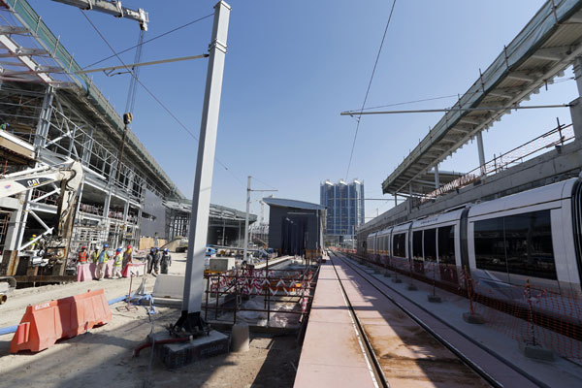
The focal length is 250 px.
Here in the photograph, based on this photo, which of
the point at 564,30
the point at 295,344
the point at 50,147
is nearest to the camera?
the point at 295,344

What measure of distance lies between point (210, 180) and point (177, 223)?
69275 mm

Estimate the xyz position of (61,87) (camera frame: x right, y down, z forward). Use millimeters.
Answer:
(-18145, -8401, 20016)

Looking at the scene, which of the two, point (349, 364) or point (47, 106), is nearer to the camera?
point (349, 364)

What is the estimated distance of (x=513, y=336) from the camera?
5855mm

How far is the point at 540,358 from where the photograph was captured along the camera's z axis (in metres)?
4.57

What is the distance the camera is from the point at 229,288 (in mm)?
9828

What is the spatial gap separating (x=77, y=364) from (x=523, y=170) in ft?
62.4

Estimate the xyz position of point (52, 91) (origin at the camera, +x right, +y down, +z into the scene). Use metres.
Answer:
(-18.87, -8.11, 20.05)

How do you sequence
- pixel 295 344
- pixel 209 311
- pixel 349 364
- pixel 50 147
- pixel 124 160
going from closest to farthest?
pixel 349 364 → pixel 295 344 → pixel 209 311 → pixel 50 147 → pixel 124 160

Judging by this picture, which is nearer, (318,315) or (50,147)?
(318,315)

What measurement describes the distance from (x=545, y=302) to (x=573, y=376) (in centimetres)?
250

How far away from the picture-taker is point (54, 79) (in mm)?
19328

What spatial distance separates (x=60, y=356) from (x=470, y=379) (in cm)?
786

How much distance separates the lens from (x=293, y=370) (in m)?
5.38

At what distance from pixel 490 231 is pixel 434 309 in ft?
10.3

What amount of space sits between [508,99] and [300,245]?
783 inches

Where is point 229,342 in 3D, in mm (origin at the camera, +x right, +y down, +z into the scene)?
(-1506, 3641, 6188)

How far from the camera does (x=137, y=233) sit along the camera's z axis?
39.3 metres

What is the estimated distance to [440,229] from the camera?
38.0 ft

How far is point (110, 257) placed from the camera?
1873 centimetres

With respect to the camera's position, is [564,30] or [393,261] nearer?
[564,30]

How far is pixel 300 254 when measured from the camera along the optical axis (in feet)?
78.7
